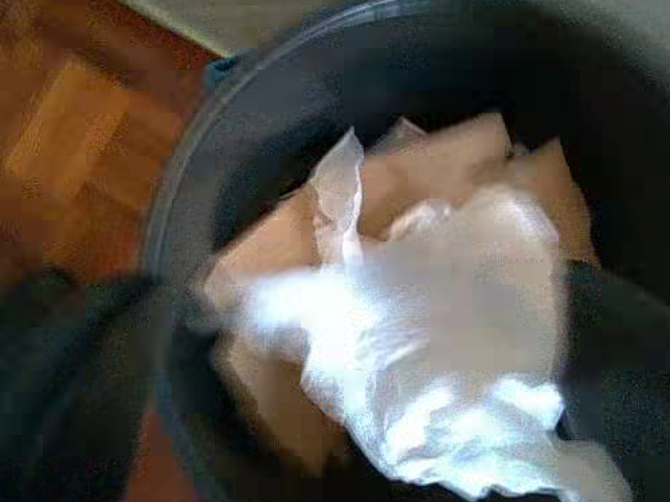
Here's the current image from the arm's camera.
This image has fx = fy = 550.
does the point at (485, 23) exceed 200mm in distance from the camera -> Yep
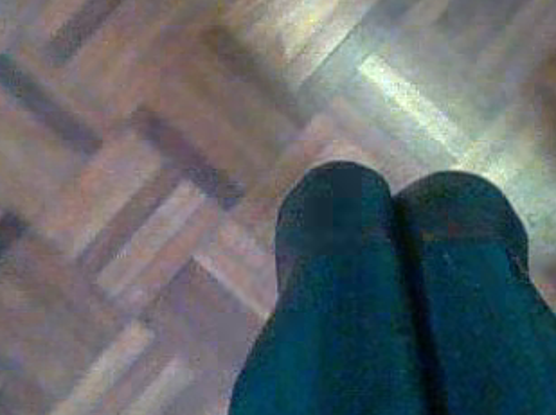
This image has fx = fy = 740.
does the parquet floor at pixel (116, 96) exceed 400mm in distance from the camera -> Yep
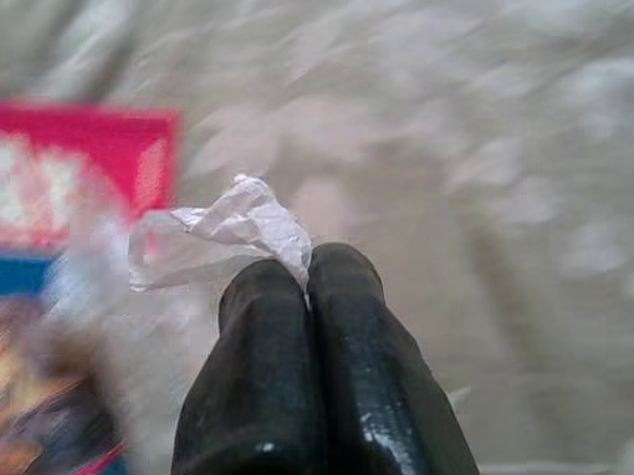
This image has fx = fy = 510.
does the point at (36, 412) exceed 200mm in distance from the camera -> Nope
